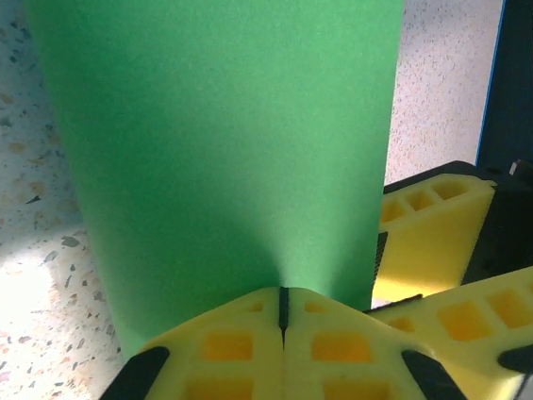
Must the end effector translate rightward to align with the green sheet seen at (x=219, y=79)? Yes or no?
no
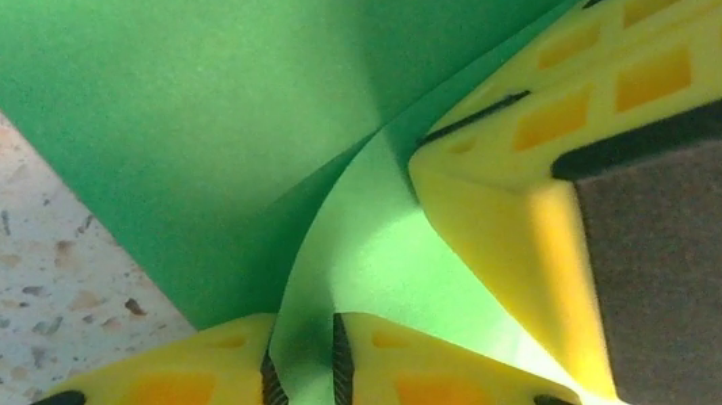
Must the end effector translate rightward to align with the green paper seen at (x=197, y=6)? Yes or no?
no
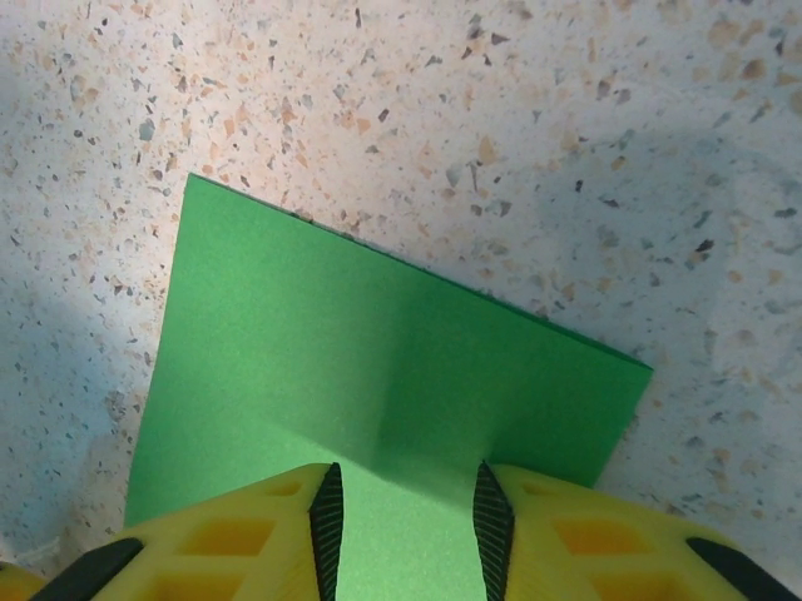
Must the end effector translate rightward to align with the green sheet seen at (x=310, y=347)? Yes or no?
no
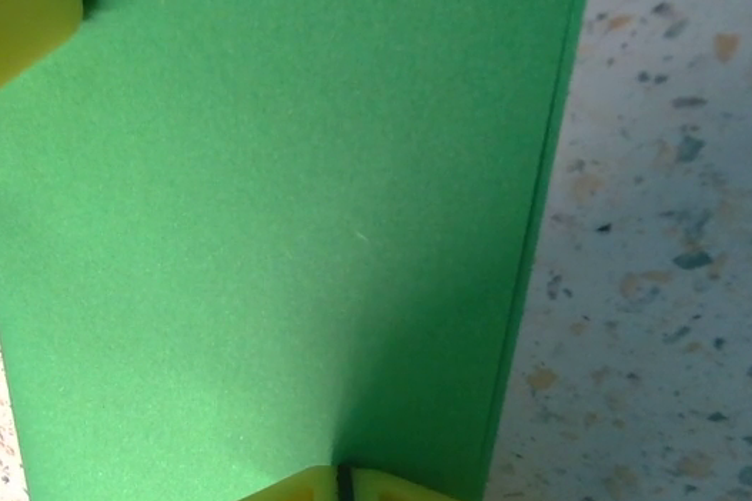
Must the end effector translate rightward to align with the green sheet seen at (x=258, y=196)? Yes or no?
no
